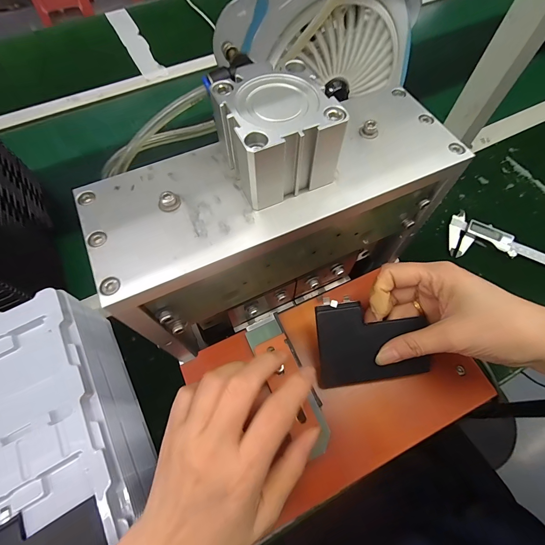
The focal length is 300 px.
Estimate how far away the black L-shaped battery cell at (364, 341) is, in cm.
24.4
